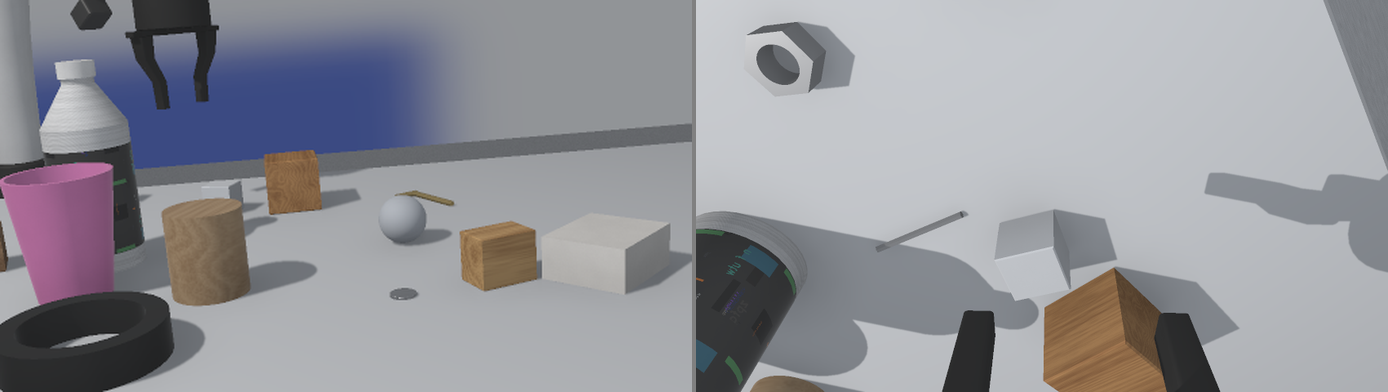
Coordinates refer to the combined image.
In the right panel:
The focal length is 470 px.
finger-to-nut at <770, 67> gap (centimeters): 16.6
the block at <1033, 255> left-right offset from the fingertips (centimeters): 1.4 to the left
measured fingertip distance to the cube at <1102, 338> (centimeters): 10.9
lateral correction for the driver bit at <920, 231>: left
